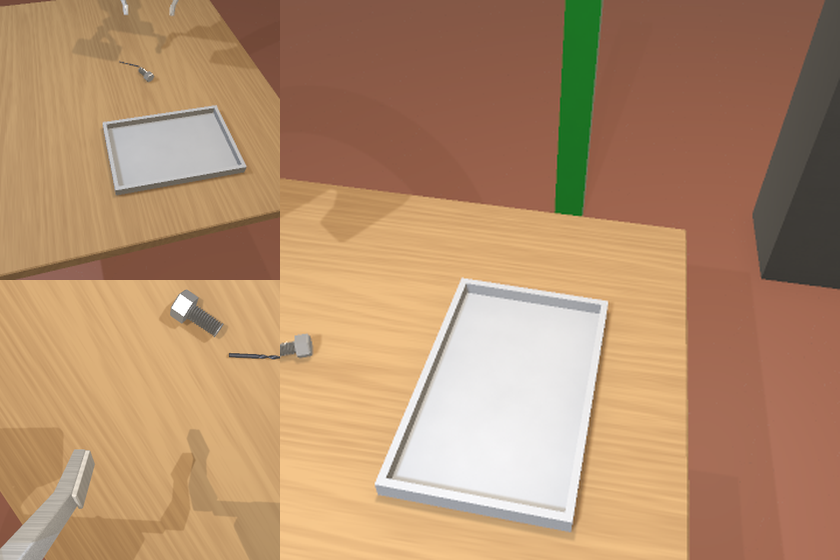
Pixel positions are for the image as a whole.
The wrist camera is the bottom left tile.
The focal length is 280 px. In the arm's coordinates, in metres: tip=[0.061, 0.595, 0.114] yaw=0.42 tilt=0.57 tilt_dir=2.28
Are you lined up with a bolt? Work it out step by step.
Bolt: pixel (192, 312)
Going straight down, the gripper lands at: (219, 401)
Error right in the image ≈ -0.020 m
Error up in the image ≈ 0.066 m
Image right, in the arm's axes = (cos(yaw), sin(yaw)) = (cos(0.42), sin(0.42)) = (0.913, 0.408)
Image up, in the arm's axes = (-sin(yaw), cos(yaw)) = (-0.408, 0.913)
Move = error right · image right + error up · image up = -0.020 · (0.913, 0.408) + 0.066 · (-0.408, 0.913) = (-0.045, 0.052) m
Goal = tip + move = (0.061, 0.595) + (-0.045, 0.052) = (0.016, 0.647) m
Distance to move = √((-0.045)² + 0.052²) = 0.069 m
Lined up (within 0.02 m)? 0.069 ≥ 0.02, so no
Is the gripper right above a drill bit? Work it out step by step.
Drill bit: pixel (261, 356)
Going straight down, the gripper lands at: (219, 401)
Error right in the image ≈ 0.029 m
Error up in the image ≈ 0.035 m
Image right, in the arm's axes = (cos(yaw), sin(yaw)) = (cos(0.42), sin(0.42)) = (0.913, 0.408)
Image up, in the arm's axes = (-sin(yaw), cos(yaw)) = (-0.408, 0.913)
Move = error right · image right + error up · image up = 0.029 · (0.913, 0.408) + 0.035 · (-0.408, 0.913) = (0.012, 0.044) m
Goal = tip + move = (0.061, 0.595) + (0.012, 0.044) = (0.073, 0.639) m
Distance to move = √(0.012² + 0.044²) = 0.046 m
Lined up (within 0.02 m)? 0.046 ≥ 0.02, so no
